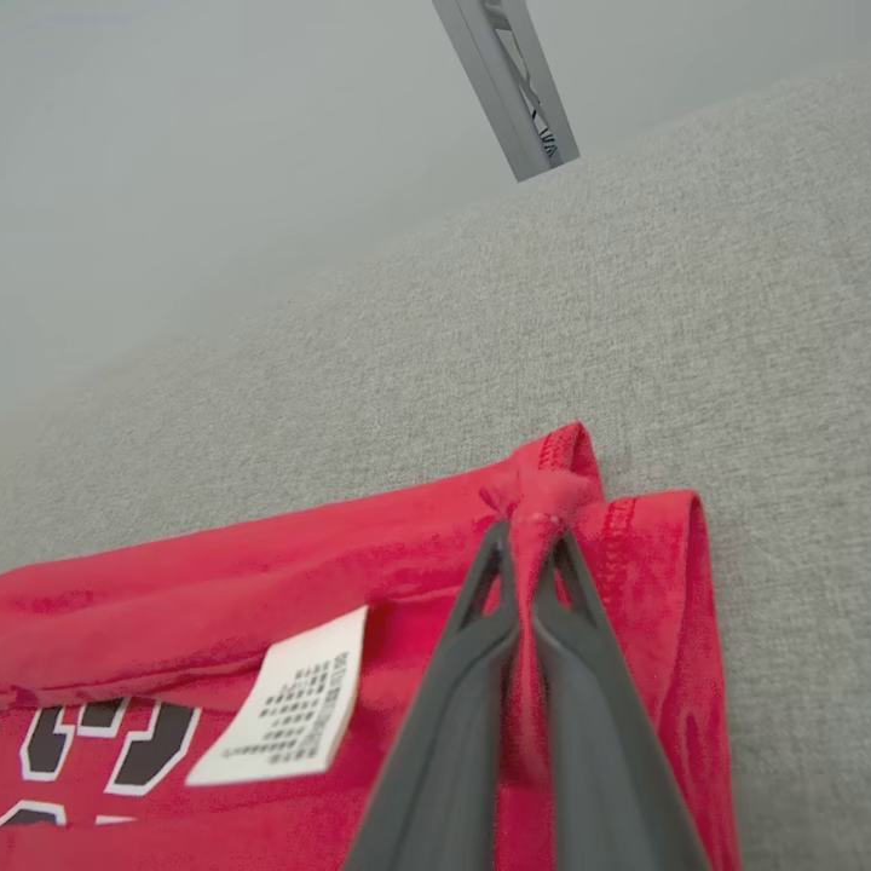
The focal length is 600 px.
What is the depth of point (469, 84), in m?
0.533
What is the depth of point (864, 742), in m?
0.101
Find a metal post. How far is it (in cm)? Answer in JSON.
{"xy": [509, 86], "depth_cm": 53.3}
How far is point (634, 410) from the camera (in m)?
0.168
